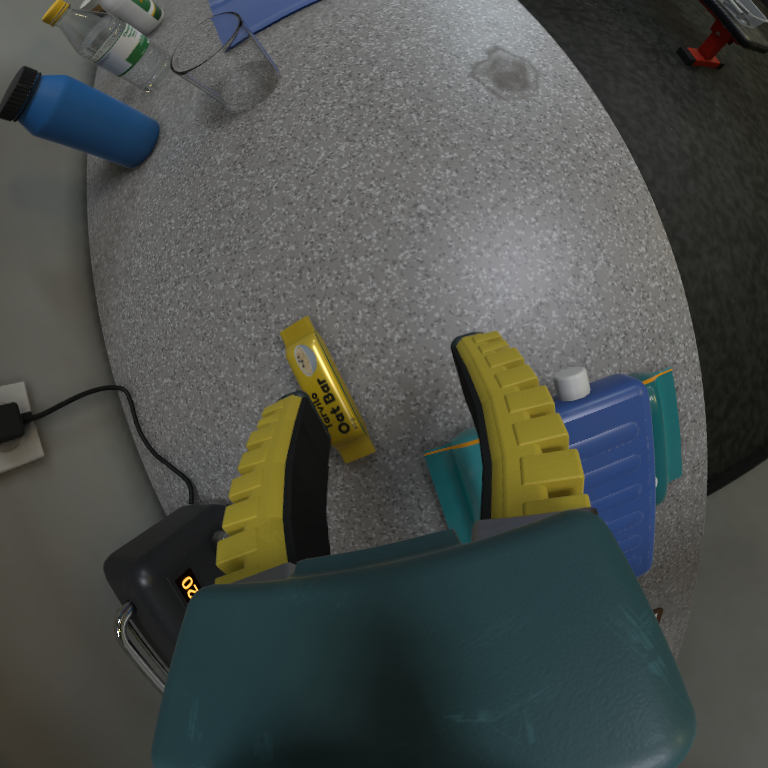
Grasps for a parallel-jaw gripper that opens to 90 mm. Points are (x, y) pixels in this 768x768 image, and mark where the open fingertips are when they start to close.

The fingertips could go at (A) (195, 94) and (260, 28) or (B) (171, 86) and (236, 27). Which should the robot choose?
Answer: A

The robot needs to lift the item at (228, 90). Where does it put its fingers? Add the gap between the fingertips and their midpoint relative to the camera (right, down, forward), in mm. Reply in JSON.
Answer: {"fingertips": [[186, 88], [257, 27]], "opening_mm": 90, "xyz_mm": [-155, -312, 196]}

